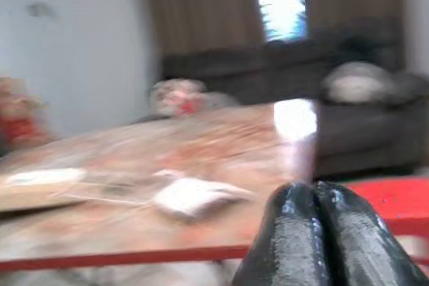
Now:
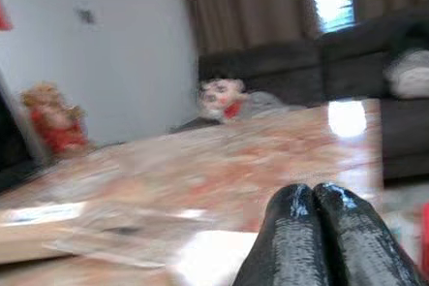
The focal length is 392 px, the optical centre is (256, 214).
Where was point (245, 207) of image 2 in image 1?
[206, 169]
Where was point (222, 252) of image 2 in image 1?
[192, 190]
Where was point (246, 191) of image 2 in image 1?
[204, 161]
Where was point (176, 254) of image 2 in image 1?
[156, 197]
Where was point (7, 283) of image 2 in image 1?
[21, 222]
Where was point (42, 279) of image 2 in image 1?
[51, 218]
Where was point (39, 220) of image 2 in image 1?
[38, 180]
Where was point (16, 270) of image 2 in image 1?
[25, 215]
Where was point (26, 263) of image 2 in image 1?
[32, 210]
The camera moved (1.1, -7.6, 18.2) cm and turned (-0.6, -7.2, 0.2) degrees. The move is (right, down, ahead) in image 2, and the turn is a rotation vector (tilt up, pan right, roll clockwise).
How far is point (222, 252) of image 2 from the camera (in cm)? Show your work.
Same point in image 1: (192, 190)
Lens distortion: small
Corrected for the turn = (192, 190) rotated by (0.6, 7.2, -0.2) degrees = (242, 186)
Parallax in y = 186 − 252 = -66 px
Pixels from centre = 186 − 214 = -28 px
Depth = (focal length × move down − pixels from centre × move ahead) / parallax = (392 × (-7.6) − (-28) × 18.2) / (-66) = (-2979.2 − (-509.6)) / (-66) = -2469.6 / (-66) = 37.4 cm
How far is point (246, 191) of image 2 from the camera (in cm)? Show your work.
Same point in image 1: (204, 161)
Lens distortion: small
Corrected for the turn = (204, 161) rotated by (0.6, 7.2, -0.2) degrees = (253, 157)
Parallax in y = 157 − 191 = -34 px
Pixels from centre = 157 − 214 = -57 px
Depth = (focal length × move down − pixels from centre × move ahead) / parallax = (392 × (-7.6) − (-57) × 18.2) / (-34) = (-2979.2 − (-1037.4)) / (-34) = -1941.8 / (-34) = 57.1 cm
